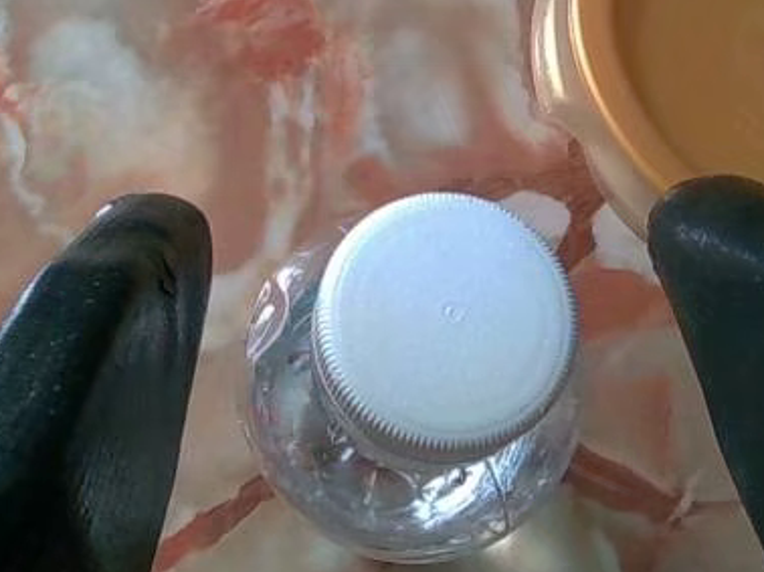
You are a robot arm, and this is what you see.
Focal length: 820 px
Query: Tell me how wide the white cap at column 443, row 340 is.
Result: 2.8 cm
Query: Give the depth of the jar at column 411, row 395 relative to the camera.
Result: 8.4 cm
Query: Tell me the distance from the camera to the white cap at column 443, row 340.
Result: 8.6 cm
